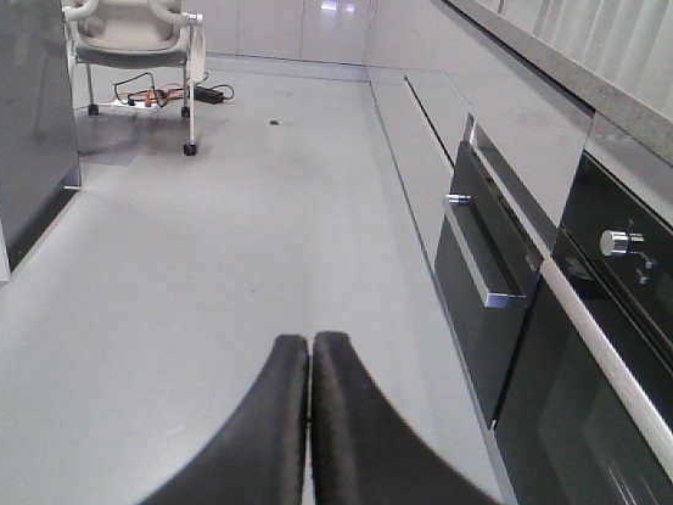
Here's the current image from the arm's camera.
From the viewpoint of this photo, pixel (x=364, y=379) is 0.10 metres away.
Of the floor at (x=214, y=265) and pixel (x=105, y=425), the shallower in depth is pixel (x=105, y=425).
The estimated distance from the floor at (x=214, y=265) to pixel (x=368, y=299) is 0.48 metres.
